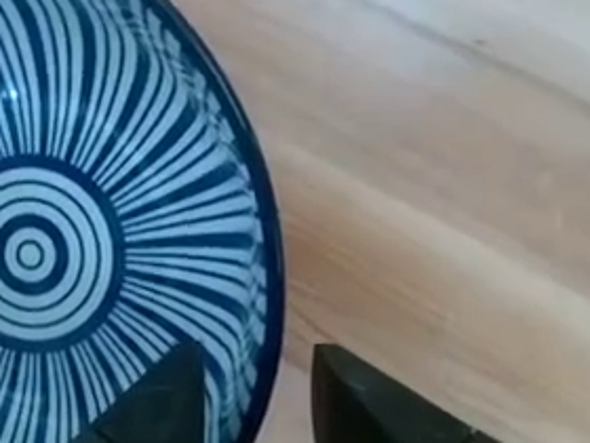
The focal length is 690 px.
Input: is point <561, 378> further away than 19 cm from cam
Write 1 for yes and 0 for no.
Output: 0
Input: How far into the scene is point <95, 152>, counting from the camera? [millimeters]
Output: 135 mm
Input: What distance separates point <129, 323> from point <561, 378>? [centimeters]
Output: 9.3 cm
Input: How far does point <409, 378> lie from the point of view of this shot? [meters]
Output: 0.156 m
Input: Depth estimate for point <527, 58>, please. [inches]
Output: 5.9 in
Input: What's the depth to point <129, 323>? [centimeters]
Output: 13.6 cm
